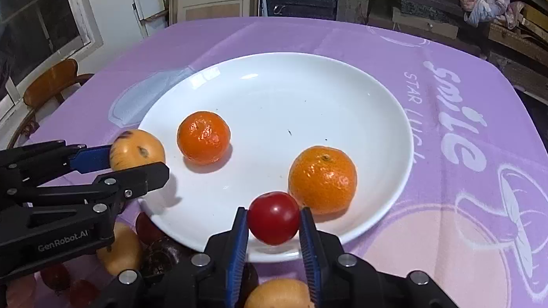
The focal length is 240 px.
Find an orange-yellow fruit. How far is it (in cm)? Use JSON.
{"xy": [136, 147], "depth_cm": 14.2}
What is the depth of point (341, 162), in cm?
15.2
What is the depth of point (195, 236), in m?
0.14
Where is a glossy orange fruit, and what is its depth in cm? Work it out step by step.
Pixel: (323, 176)
Edges: (288, 180), (357, 180)
Size in pixels = 357 - 288 = 69 px
Physical size ≈ 4.7 cm
Depth = focal length · physical size / size in pixels = 240 · 4.7 / 69 = 16.3 cm
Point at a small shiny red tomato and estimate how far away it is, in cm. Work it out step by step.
Pixel: (273, 213)
Edges: (273, 191), (273, 244)
Size in pixels = 244 - 191 = 53 px
Physical size ≈ 2.7 cm
Depth = focal length · physical size / size in pixels = 240 · 2.7 / 53 = 12.2 cm
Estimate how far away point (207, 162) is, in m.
0.20
